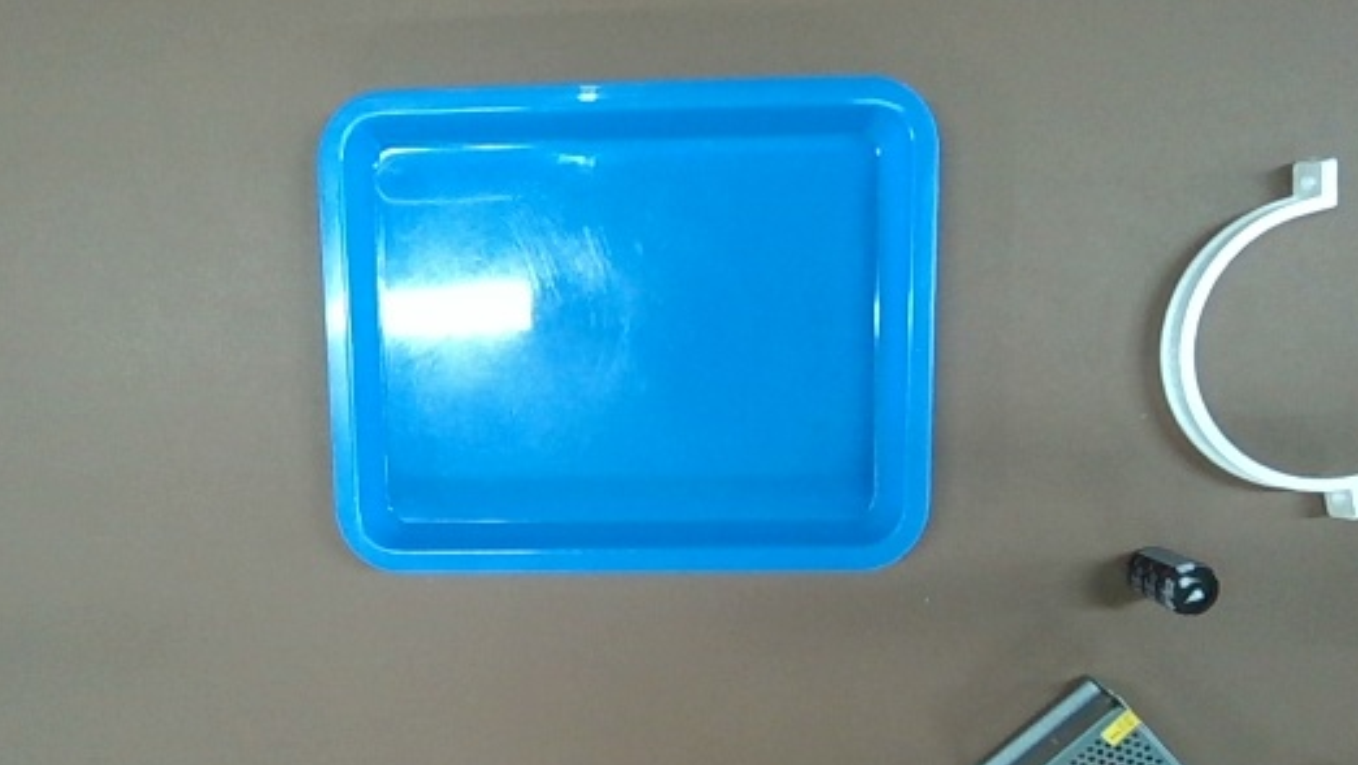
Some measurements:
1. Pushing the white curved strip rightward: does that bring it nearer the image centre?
no
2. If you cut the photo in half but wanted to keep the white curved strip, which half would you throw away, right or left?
left
